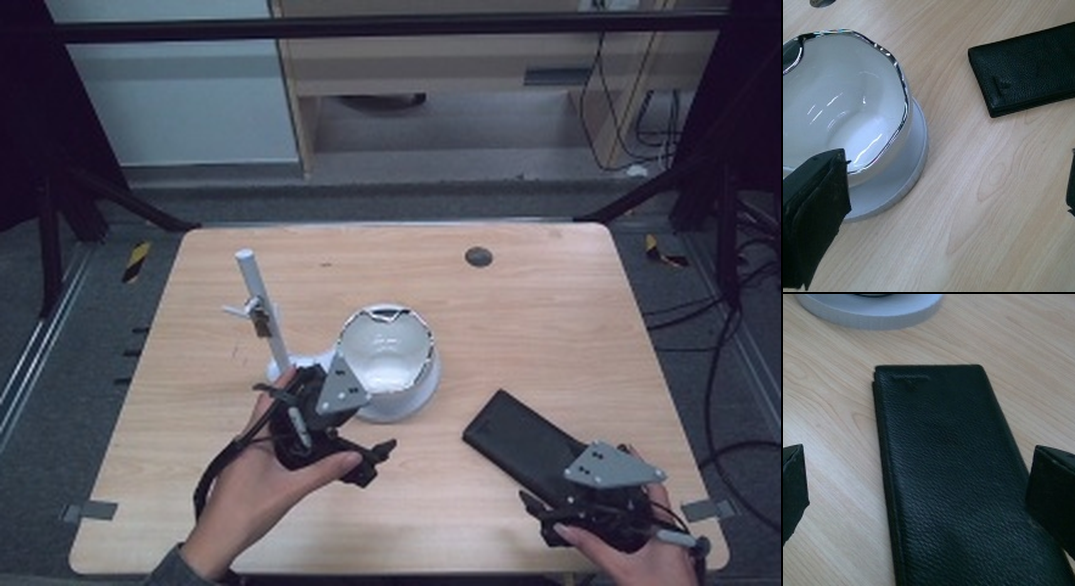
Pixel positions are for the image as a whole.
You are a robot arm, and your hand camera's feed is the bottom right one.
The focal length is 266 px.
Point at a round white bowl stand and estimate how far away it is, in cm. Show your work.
Pixel: (871, 306)
Edge pixels: (809, 312), (935, 312)
Size in the image = 935 - 809 = 126 px
True size ≈ 12.8 cm
Distance = focal length × true size / size in the image = 266 × 12.8 / 126 = 27.0 cm
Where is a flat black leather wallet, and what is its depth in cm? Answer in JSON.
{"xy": [958, 477], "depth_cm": 16.3}
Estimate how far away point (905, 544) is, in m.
0.140
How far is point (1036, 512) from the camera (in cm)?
9.0
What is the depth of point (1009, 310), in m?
0.305
